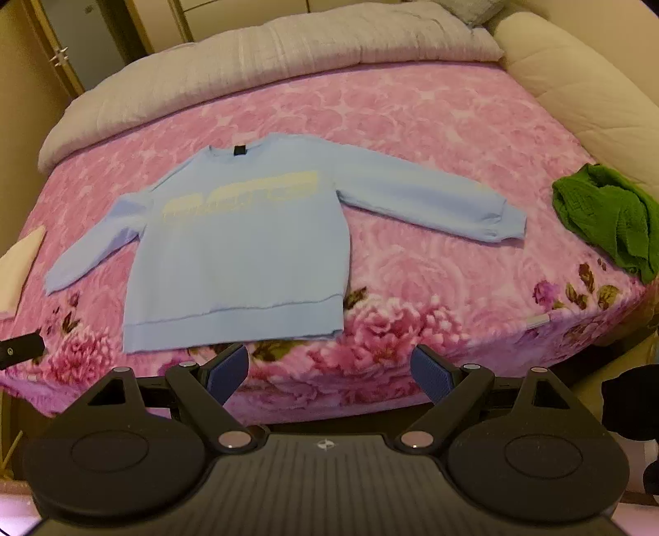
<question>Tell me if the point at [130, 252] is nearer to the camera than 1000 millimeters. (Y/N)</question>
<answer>Y</answer>
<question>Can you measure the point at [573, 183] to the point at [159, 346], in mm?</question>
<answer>821</answer>
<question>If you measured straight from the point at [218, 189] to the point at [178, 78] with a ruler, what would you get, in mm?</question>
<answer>617</answer>
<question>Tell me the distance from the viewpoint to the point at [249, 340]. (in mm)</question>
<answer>453</answer>
